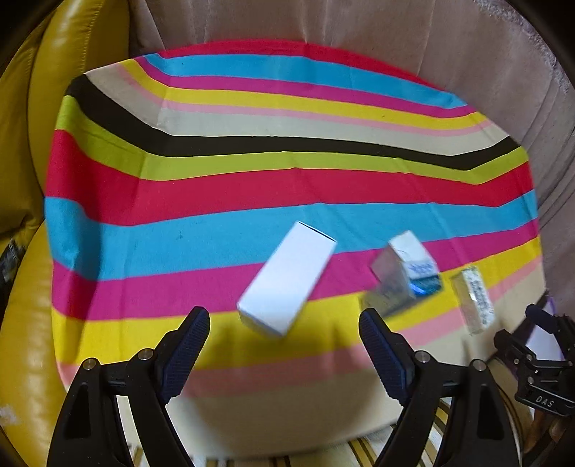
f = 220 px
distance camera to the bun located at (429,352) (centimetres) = Not in view
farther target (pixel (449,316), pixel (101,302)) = pixel (449,316)
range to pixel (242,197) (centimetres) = 24.0
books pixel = Can't see any books
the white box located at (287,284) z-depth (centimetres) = 14.2
